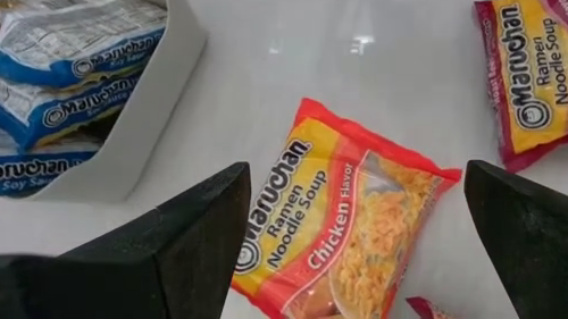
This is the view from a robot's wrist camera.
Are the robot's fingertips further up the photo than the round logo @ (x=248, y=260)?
Yes.
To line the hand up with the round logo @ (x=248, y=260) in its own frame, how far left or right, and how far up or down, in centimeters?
6.0cm left; 11.2cm down.
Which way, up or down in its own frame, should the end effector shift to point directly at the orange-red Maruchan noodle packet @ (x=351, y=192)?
Down.
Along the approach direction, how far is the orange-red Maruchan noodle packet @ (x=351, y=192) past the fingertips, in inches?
Around 4.5in.
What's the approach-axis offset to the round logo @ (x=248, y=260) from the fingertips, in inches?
Around 3.7in.
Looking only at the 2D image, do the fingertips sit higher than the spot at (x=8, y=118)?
No.
